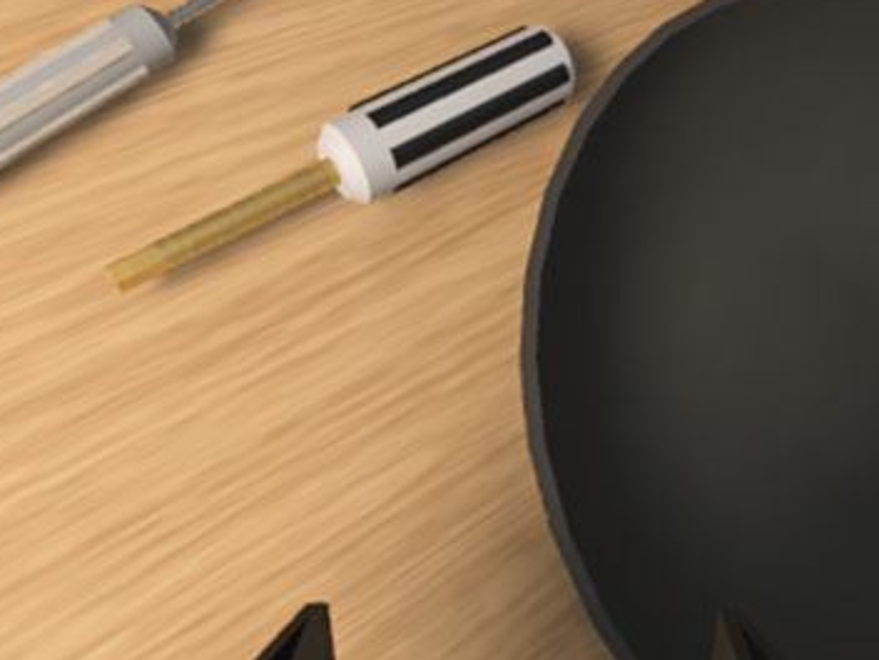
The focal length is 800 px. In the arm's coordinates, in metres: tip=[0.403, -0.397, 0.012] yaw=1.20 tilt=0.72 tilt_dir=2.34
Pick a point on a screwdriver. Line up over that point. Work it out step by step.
Screwdriver: pixel (392, 140)
Going straight down, the gripper lands at: (416, 582)
Error right in the picture: about -0.014 m
Error up in the picture: about 0.091 m
Picture right, in the arm's axes = (cos(yaw), sin(yaw)) = (cos(1.20), sin(1.20)) = (0.362, 0.932)
Picture up, in the arm's axes = (-sin(yaw), cos(yaw)) = (-0.932, 0.362)
Move = error right * picture right + error up * picture up = -0.014 * (0.362, 0.932) + 0.091 * (-0.932, 0.362) = (-0.090, 0.020) m
New position = tip + move = (0.403, -0.397) + (-0.090, 0.020) = (0.313, -0.377) m
Length of the move = sqrt((-0.090)^2 + 0.020^2) = 0.092 m
Lined up already (within 0.02 m)? 0.092 >= 0.02, so no
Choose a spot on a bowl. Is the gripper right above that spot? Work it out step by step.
Bowl: pixel (855, 379)
Going straight down, the gripper lands at: (416, 582)
Error right in the picture: about 0.118 m
Error up in the picture: about 0.049 m
Picture right, in the arm's axes = (cos(yaw), sin(yaw)) = (cos(1.20), sin(1.20)) = (0.362, 0.932)
Picture up, in the arm's axes = (-sin(yaw), cos(yaw)) = (-0.932, 0.362)
Move = error right * picture right + error up * picture up = 0.118 * (0.362, 0.932) + 0.049 * (-0.932, 0.362) = (-0.003, 0.128) m
New position = tip + move = (0.403, -0.397) + (-0.003, 0.128) = (0.400, -0.269) m
Length of the move = sqrt((-0.003)^2 + 0.128^2) = 0.128 m
Lined up (within 0.02 m)? 0.128 >= 0.02, so no
